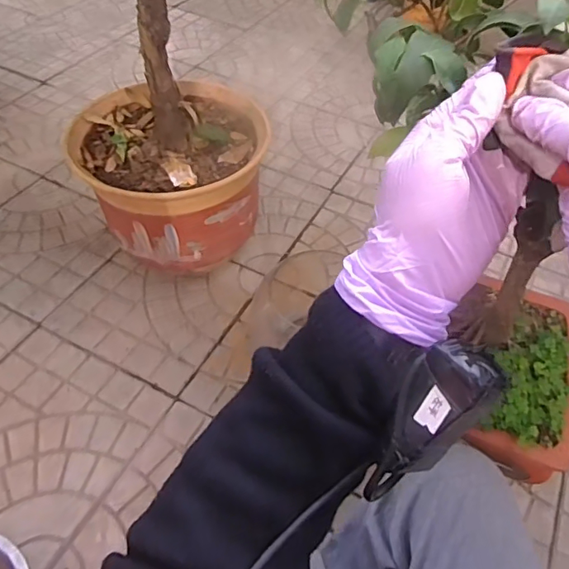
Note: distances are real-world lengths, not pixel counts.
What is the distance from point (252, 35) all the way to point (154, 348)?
169.0cm

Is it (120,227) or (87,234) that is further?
(87,234)

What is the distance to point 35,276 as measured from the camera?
4.844 feet

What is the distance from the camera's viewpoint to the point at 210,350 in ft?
4.278

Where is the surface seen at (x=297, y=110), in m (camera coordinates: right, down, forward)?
(0.055, -0.693, 2.003)

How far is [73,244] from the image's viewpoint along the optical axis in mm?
1544

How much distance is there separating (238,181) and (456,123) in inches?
39.71

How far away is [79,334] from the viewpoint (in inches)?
52.97

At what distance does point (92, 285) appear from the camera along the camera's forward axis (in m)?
1.447

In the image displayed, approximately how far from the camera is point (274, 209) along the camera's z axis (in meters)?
1.608

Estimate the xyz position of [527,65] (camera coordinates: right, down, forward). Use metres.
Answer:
(0.123, -0.111, 0.248)

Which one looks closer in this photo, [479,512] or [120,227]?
[479,512]

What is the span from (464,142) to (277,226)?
1.333 metres

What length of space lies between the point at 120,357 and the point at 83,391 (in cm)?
10.8

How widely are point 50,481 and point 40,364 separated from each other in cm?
29.3

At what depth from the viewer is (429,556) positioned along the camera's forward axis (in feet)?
2.030

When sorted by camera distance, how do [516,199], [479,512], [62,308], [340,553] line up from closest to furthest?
[516,199], [479,512], [340,553], [62,308]

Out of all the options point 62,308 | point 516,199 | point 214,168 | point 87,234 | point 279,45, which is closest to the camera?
point 516,199

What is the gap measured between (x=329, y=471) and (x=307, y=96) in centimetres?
200.0

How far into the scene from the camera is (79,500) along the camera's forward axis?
1.131 meters

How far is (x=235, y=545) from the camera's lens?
27.3cm

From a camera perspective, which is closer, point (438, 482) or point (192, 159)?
point (438, 482)

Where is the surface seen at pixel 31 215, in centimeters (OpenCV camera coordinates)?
(-77.3, -21.6, 163.0)
